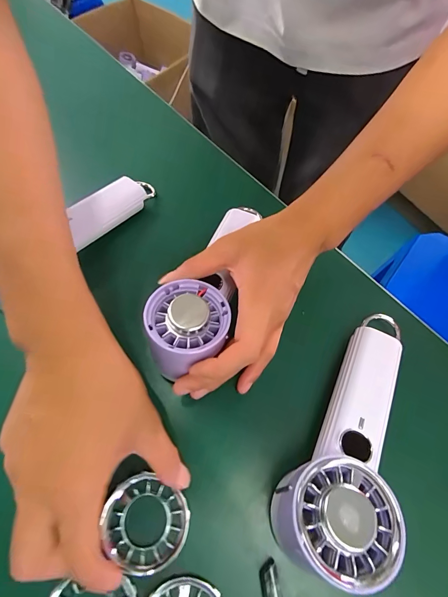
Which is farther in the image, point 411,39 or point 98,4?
point 98,4

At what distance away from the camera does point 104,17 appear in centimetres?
119.0

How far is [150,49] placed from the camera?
1.304 meters

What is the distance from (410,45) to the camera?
14.57 inches

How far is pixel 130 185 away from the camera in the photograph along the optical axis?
346 mm

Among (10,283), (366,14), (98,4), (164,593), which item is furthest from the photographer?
(98,4)

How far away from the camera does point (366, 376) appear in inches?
9.80

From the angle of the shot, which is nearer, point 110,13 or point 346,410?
point 346,410

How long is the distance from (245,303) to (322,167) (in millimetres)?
404

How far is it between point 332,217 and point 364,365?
0.401 ft

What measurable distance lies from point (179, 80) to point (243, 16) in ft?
1.958

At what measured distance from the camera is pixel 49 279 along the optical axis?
19.3 cm

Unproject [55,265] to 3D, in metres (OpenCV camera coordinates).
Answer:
(-0.104, -0.020, 0.198)

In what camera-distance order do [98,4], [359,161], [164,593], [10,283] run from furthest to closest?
[98,4] > [359,161] > [164,593] > [10,283]

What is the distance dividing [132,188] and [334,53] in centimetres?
28.7

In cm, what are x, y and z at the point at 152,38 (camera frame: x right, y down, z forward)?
(-28.9, -105.6, 129.3)

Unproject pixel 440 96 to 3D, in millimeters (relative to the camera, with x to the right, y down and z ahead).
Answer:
(159, -149, 235)

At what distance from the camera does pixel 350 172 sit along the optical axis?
0.263 m

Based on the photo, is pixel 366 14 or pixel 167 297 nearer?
pixel 167 297

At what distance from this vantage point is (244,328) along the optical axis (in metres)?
0.221

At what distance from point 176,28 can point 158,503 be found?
166.7 centimetres

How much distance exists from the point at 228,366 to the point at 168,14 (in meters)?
1.602

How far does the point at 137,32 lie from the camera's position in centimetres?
126.0
